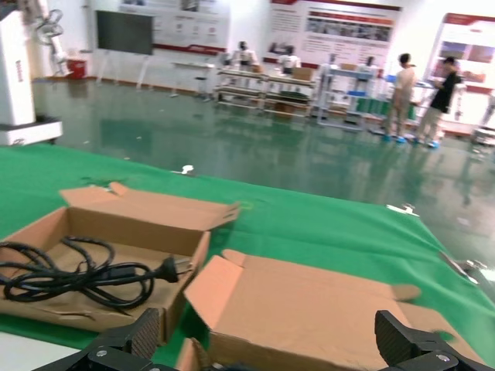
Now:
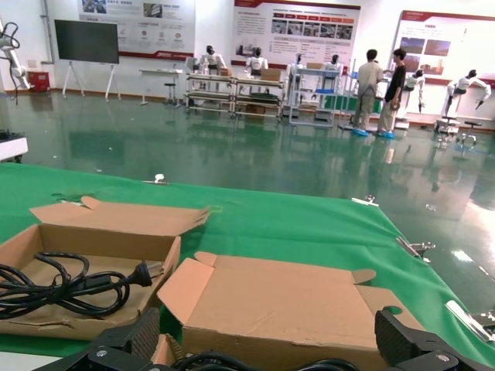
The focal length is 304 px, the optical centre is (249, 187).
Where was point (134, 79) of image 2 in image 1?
[167, 71]
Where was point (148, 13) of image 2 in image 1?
[185, 7]
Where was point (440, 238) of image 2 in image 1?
[474, 255]
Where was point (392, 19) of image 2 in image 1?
[434, 22]
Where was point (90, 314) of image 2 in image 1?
[112, 306]
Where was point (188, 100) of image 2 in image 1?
[217, 94]
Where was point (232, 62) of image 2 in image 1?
[264, 59]
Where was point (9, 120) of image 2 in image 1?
[47, 105]
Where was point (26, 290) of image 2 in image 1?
[50, 274]
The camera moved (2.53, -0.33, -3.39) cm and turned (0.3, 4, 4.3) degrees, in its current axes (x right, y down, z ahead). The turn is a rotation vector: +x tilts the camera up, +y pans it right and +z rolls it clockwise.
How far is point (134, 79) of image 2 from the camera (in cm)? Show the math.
In image 1: (167, 71)
Lens distortion: small
Corrected for the turn = (167, 71) rotated by (-0.3, -4, -4.3) degrees = (135, 78)
Shift in x = 135 - 134 = 1 px, too small to triangulate
Estimated depth ≈ 625.1 cm
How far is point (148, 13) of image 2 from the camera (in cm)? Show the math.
In image 1: (185, 7)
Lens distortion: small
Corrected for the turn = (185, 7) rotated by (-0.3, -4, -4.3) degrees = (149, 12)
Shift in x = 149 - 148 = 1 px, too small to triangulate
Estimated depth ≈ 592.6 cm
